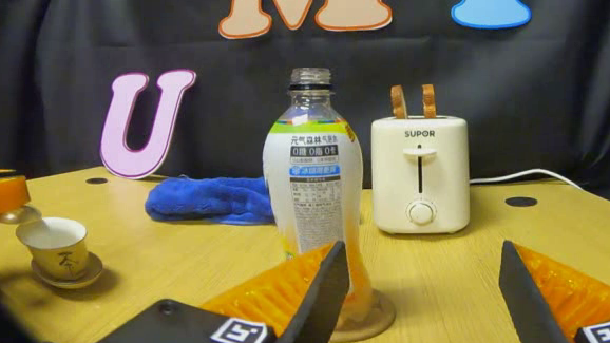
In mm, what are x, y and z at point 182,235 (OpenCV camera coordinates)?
(-177, 106, 451)

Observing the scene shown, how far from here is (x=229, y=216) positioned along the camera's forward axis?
520mm

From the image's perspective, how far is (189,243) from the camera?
0.43 metres

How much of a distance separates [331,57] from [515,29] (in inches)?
15.25

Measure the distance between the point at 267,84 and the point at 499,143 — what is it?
510 mm

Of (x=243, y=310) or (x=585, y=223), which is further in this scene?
(x=585, y=223)

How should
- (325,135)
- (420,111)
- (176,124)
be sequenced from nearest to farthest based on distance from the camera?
(325,135) → (420,111) → (176,124)

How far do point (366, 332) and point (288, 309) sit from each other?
0.550 feet

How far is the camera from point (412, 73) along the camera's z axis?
612 mm

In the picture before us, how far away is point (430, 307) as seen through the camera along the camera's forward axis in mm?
267

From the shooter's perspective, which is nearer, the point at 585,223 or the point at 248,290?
the point at 248,290

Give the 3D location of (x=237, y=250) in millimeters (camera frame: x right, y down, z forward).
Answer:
(-90, 113, 418)

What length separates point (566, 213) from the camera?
400 mm

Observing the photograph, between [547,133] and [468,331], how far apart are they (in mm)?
537

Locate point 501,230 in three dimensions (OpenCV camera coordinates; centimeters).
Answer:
(25.6, 10.4, 40.2)

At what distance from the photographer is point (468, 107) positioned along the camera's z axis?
0.59 m

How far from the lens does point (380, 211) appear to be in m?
0.44

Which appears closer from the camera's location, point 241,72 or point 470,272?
point 470,272

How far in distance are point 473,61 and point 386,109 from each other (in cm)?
20.7

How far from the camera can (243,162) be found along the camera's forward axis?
78.2 centimetres

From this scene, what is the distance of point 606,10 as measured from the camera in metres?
0.41

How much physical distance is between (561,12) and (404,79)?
1.233 ft

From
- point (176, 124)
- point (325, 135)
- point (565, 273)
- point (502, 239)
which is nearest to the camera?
point (565, 273)
